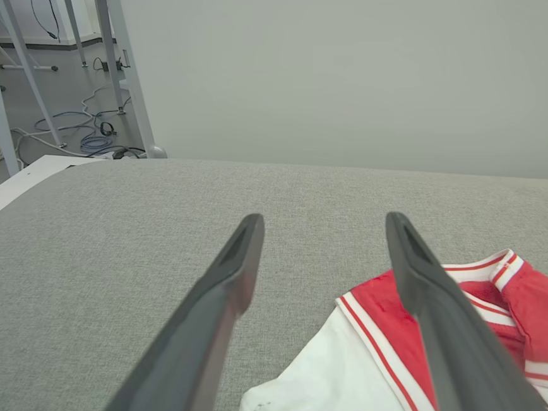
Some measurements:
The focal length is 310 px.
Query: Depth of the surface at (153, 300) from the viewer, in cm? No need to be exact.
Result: Roughly 27 cm.
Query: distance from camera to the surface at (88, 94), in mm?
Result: Roughly 1855 mm.
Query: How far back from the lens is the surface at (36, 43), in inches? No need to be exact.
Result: Roughly 91 in.
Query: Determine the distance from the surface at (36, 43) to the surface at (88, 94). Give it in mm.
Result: Estimated: 941 mm.
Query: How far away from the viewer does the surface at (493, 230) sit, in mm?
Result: It's about 331 mm away.
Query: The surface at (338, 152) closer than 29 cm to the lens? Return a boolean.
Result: false
